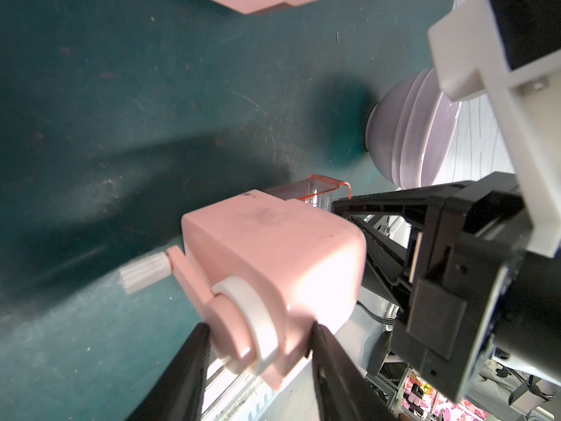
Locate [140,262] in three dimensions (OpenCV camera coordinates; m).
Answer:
(-0.064, 0.022, 0.103)

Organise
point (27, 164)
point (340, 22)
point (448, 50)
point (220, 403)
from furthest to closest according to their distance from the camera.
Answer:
1. point (220, 403)
2. point (340, 22)
3. point (448, 50)
4. point (27, 164)

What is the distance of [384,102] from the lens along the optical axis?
24.0cm

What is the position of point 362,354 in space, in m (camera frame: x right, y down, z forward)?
(0.199, 0.335, 0.610)

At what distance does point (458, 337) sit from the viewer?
0.097 meters

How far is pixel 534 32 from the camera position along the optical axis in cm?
8.0

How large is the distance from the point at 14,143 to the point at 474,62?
0.528 feet

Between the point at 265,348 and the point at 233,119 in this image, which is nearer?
the point at 265,348

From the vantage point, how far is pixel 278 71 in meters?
0.143

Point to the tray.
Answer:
(315, 189)

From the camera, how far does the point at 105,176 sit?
0.090m

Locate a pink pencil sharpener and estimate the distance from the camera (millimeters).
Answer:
(274, 248), 95 millimeters

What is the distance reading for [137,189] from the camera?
100 millimetres

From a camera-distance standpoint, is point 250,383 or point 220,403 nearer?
point 220,403

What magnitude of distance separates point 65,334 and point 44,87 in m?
0.092

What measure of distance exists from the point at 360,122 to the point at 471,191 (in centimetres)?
14.4

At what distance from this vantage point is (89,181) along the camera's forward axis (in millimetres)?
86

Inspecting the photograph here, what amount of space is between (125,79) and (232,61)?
54 mm

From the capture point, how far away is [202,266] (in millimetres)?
108
